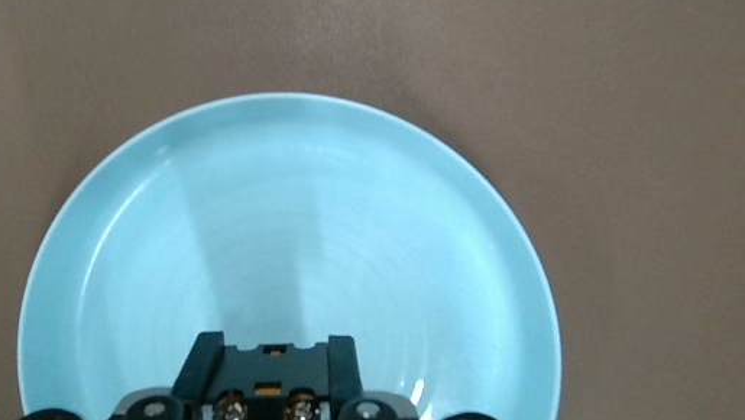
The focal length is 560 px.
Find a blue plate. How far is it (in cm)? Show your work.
Pixel: (271, 217)
Opposite edges: (39, 251), (546, 278)
Apparent span = √((546 − 39)² + (278 − 251)²) = 508 px
Physical span ≈ 17.1 cm
Distance = focal length × physical span ÷ apparent span = 560 × 17.1 ÷ 508 = 18.9 cm
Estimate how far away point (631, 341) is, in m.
0.204
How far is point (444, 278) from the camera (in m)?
0.199
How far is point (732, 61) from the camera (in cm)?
19.6
